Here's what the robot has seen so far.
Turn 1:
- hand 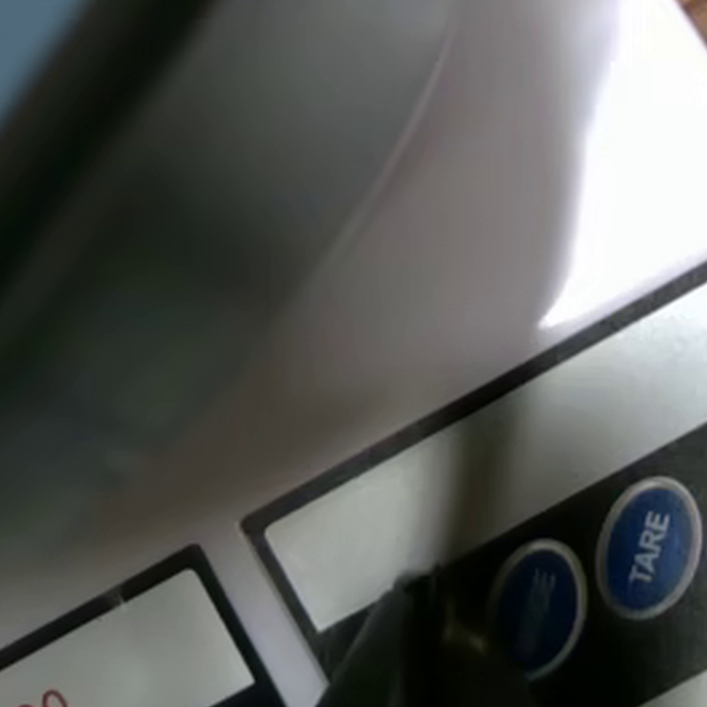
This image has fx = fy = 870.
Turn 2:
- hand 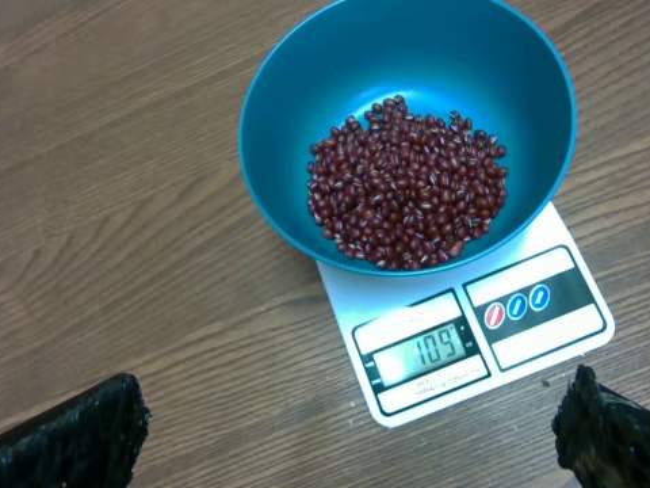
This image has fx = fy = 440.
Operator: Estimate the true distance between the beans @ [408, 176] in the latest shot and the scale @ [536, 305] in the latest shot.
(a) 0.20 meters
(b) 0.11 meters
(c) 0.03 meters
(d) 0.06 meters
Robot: b
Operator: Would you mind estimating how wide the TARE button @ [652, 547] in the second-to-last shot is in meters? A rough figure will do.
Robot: 0.01 meters
